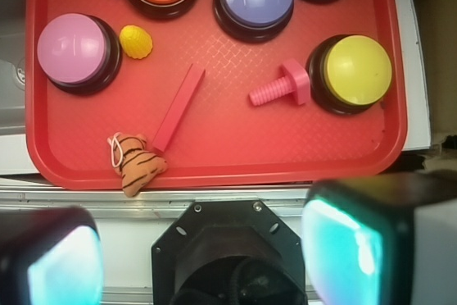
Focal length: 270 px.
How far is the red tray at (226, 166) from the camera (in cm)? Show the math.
Actual span ~ 41.3 cm
Opposite edges: (26, 58), (400, 58)
Apparent span = 400 - 26 = 374 px
Distance from the camera = focal length * actual span / apparent span = 270 * 41.3 / 374 = 29.8 cm
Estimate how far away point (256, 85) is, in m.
0.295
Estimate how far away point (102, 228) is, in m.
0.279
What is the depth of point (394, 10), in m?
0.300
